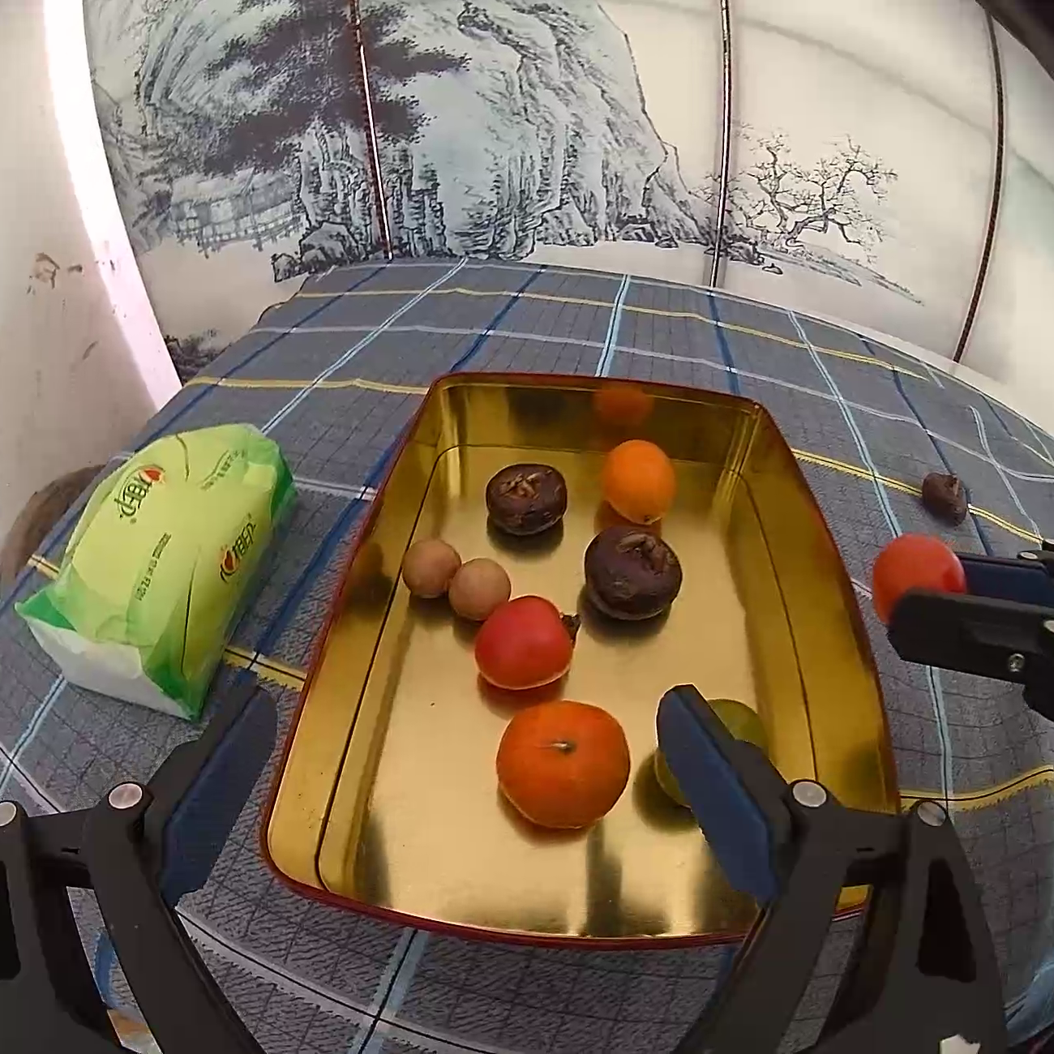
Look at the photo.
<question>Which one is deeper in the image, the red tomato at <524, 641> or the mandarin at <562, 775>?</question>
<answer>The farther one is the red tomato.</answer>
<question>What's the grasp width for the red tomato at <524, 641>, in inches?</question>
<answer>The red tomato at <524, 641>: about 1.3 in.</answer>
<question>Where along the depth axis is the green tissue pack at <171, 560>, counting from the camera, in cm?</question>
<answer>16.6 cm or so.</answer>
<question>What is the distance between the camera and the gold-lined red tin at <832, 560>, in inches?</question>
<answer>The gold-lined red tin at <832, 560> sits about 5.9 in away.</answer>
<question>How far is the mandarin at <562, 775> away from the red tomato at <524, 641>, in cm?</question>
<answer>approx 5.0 cm</answer>
